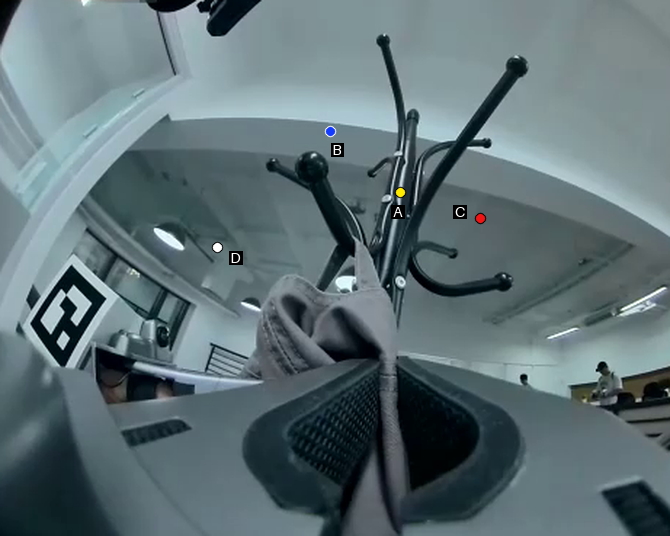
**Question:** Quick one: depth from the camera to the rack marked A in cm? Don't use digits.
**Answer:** twenty-four centimetres

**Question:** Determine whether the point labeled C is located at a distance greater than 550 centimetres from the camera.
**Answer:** no

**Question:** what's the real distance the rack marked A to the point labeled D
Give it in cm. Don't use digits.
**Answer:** four hundred forty-two centimetres

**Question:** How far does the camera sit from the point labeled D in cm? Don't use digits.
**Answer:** four hundred two centimetres

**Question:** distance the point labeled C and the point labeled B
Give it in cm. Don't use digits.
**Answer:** two hundred sixty-eight centimetres

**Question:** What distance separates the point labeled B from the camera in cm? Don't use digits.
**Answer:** eighty-eight centimetres

